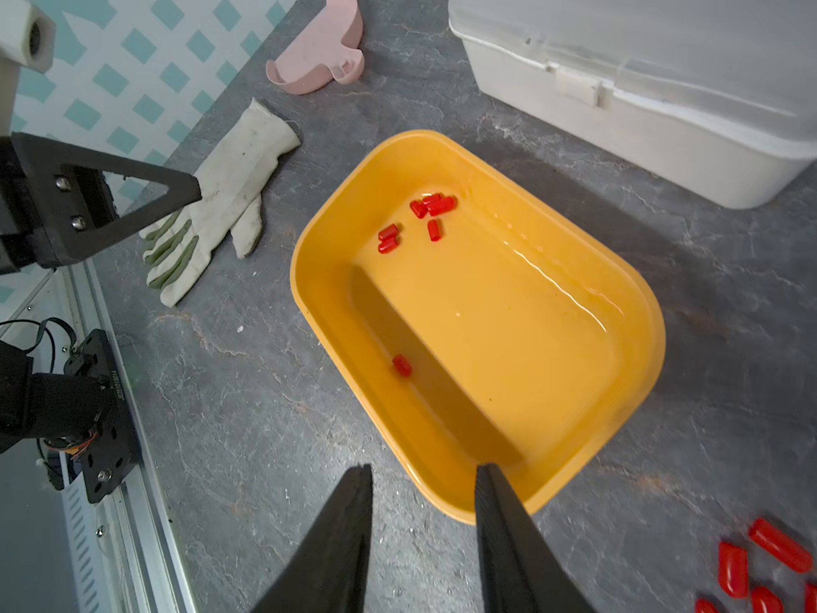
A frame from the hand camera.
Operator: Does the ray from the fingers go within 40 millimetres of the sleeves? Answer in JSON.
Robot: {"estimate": true}
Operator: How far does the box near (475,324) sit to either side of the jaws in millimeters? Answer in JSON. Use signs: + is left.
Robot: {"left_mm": -40}
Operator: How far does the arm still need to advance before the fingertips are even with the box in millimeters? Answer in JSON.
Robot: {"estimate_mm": 173}
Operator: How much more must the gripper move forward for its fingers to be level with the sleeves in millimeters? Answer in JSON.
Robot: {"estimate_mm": 250}
